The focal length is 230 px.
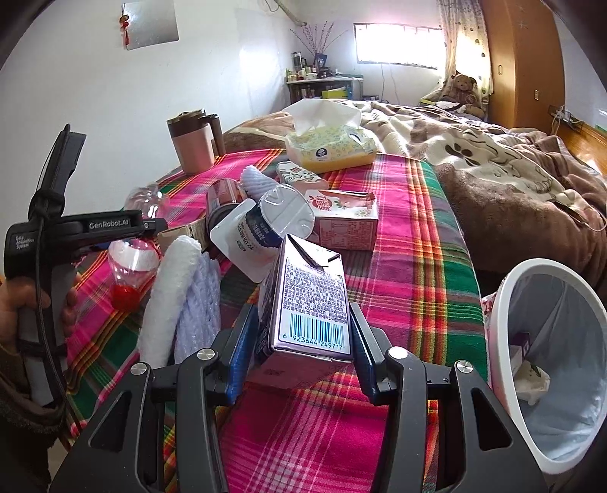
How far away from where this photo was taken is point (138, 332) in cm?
16.5

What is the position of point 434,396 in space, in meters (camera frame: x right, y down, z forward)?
(0.050, 0.053, 0.062)

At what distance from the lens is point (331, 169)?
13.65 inches

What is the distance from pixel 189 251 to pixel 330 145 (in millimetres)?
266

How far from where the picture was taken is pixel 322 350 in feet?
0.282

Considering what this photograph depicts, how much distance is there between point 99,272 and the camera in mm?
238

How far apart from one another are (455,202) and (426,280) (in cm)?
36.2

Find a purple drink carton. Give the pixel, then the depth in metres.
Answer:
[309, 303], 0.100 metres

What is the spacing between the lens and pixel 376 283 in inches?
7.16

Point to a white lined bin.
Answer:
(549, 364)

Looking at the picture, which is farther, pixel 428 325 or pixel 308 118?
pixel 308 118

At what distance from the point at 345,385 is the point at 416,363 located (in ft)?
0.232

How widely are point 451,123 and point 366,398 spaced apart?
55.57 inches

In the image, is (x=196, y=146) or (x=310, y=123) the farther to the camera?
(x=196, y=146)

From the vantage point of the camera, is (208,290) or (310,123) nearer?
(208,290)

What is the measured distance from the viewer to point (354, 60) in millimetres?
1888

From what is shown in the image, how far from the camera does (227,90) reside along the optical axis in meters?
1.416

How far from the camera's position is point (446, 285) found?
0.167 m

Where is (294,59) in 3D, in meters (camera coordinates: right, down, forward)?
(-0.028, -2.144, 1.960)
